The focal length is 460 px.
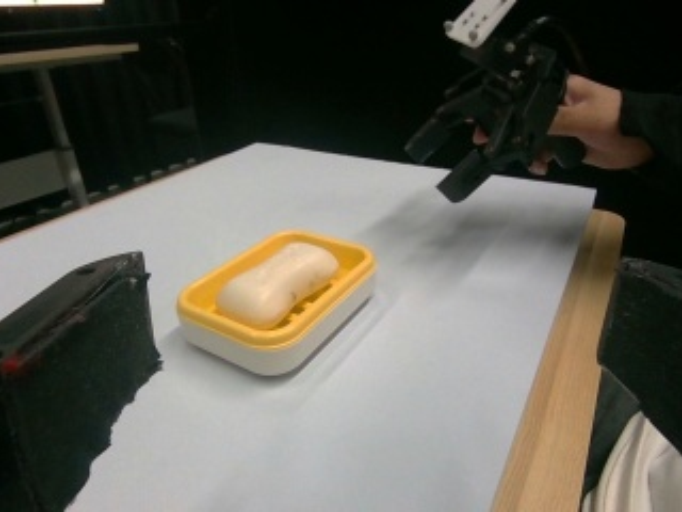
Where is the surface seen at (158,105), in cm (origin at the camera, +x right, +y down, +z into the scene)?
(-103.6, -85.3, 259.9)

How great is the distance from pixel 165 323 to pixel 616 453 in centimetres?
29.8

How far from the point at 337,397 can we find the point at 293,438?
3.7 cm

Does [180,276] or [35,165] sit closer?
[180,276]

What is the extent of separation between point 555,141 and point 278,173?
1.157ft

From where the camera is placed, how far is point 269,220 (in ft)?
1.611

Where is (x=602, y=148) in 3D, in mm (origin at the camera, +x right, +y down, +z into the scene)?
(224, -93, 399)

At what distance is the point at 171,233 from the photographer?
18.64 inches

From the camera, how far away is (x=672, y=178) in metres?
0.392

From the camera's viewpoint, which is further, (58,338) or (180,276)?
(180,276)

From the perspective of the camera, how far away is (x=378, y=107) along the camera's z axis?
93.9 centimetres

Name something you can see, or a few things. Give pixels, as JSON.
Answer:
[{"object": "soap dish", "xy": [201, 306]}]

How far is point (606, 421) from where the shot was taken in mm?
268

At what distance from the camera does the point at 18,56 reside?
124.7 cm

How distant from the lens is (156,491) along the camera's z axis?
0.713 feet

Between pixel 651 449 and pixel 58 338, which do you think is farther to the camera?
pixel 651 449

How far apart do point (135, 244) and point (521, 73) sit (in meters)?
0.375

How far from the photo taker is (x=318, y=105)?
1.040m
